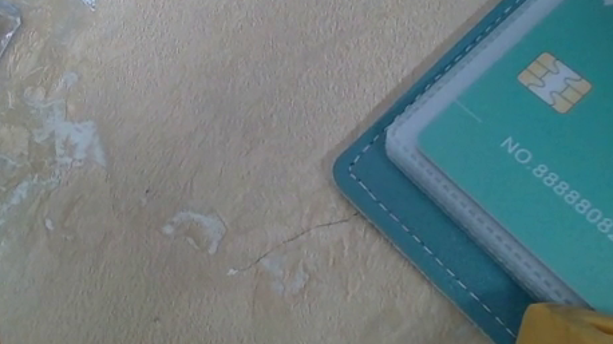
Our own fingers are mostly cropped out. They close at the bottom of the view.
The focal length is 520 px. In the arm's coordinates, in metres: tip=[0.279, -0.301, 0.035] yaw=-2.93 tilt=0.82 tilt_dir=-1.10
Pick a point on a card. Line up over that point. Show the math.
Card: at (562, 139)
Spot straight below the gripper: (275, 331)
Offset right in the picture ≈ 0.057 m
Offset up in the picture ≈ 0.034 m
Picture right, in the arm's axes = (cos(yaw), sin(yaw)) = (cos(-2.93), sin(-2.93)) = (-0.978, -0.210)
Picture up, in the arm's axes = (-sin(yaw), cos(yaw)) = (0.210, -0.978)
Move = offset right × picture right + offset up × picture up = 0.057 × (-0.978, -0.210) + 0.034 × (0.210, -0.978) = (-0.049, -0.045) m
New position = tip + move = (0.279, -0.301) + (-0.049, -0.045) = (0.230, -0.346) m
Length of the move = √((-0.049)² + (-0.045)²) = 0.067 m
Already lined up (within 0.02 m)? 0.067 ≥ 0.02, so no
